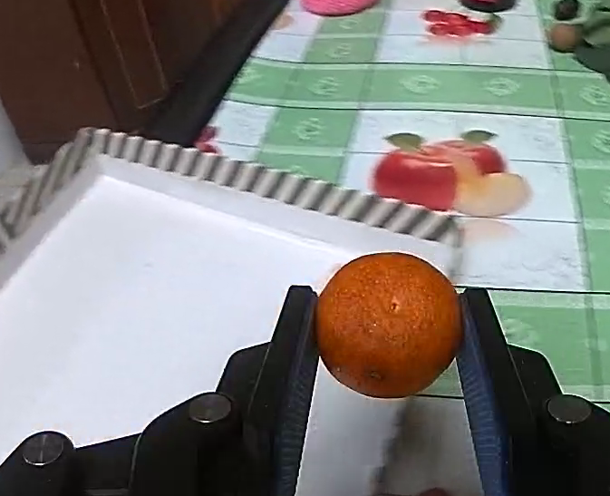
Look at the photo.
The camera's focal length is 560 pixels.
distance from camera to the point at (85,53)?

Roughly 135.4 cm.

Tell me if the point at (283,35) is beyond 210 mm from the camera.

yes

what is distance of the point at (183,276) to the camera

Looks like 27.9 cm.

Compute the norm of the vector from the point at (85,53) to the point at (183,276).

Around 130.6 cm.

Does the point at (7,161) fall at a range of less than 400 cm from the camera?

yes

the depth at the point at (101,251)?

It's about 29.3 cm away.

